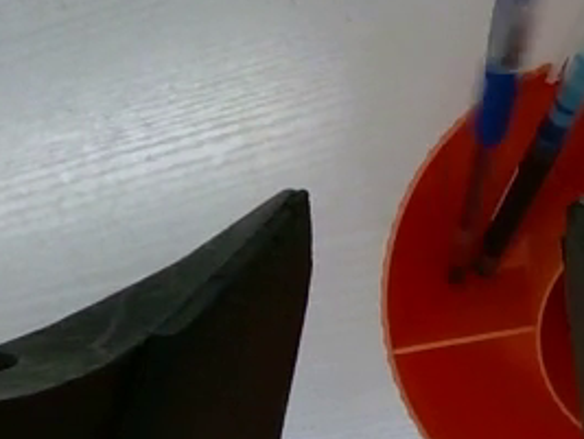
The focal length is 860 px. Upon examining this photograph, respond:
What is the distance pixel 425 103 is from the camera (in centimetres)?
33.0

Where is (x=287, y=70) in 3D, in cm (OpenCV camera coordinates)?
(-0.2, -5.8, 34.1)

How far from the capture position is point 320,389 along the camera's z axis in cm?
36.4

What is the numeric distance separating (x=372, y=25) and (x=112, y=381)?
26.9 centimetres

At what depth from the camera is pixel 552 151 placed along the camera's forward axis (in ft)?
0.793

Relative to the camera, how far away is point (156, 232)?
367mm

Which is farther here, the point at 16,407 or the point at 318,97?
the point at 318,97

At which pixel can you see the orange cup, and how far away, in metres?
[504, 437], 0.267 metres

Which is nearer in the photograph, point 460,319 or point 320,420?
point 460,319

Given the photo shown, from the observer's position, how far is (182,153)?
358 millimetres

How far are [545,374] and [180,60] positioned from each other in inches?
7.82

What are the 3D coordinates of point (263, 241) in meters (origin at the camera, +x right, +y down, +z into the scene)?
(-0.004, 0.003, 0.123)

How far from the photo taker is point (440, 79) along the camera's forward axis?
32.6 cm

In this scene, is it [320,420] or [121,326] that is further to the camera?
[320,420]

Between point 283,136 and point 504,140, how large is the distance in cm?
11.9

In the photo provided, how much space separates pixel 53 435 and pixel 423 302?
20.2 cm

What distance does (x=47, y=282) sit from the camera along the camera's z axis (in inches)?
15.08

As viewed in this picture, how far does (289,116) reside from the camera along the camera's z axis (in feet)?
1.129
